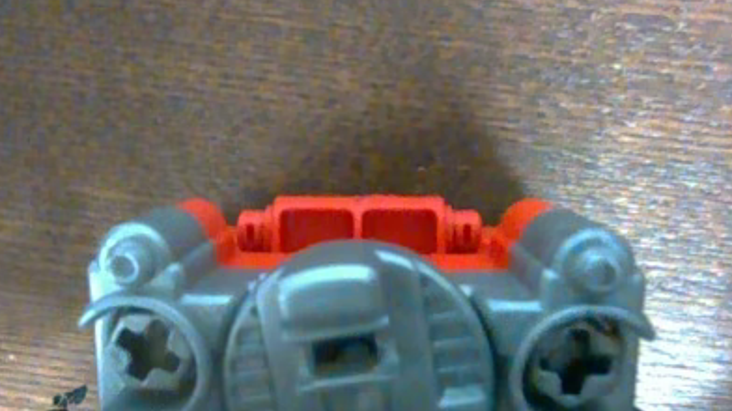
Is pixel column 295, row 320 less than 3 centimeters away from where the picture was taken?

no

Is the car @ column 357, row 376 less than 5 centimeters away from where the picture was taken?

no

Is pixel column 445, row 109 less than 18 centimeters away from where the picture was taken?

yes

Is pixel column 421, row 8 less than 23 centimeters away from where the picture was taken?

yes

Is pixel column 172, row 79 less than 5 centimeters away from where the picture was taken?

no

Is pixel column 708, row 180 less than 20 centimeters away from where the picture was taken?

yes

